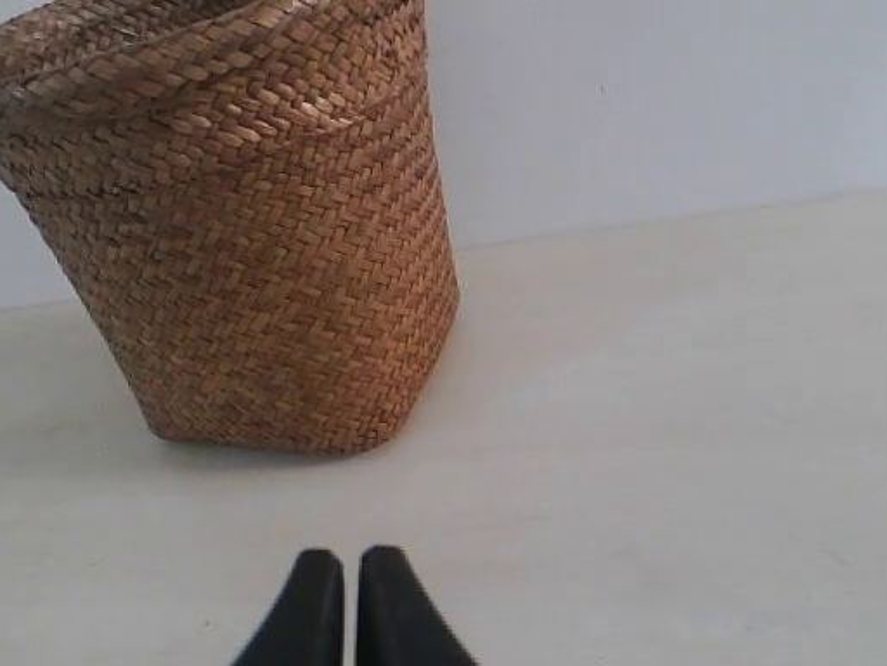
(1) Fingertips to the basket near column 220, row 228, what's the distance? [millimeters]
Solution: 277
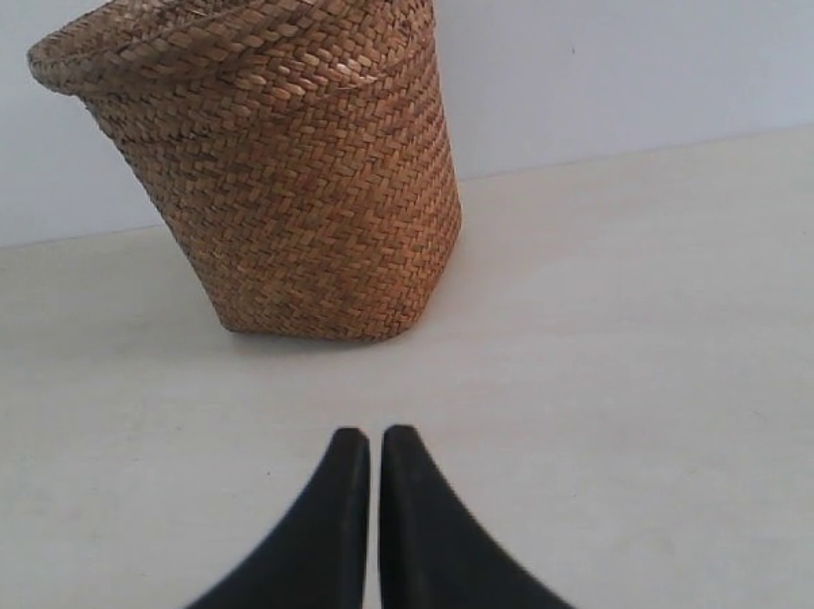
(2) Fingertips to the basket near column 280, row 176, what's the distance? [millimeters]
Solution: 280
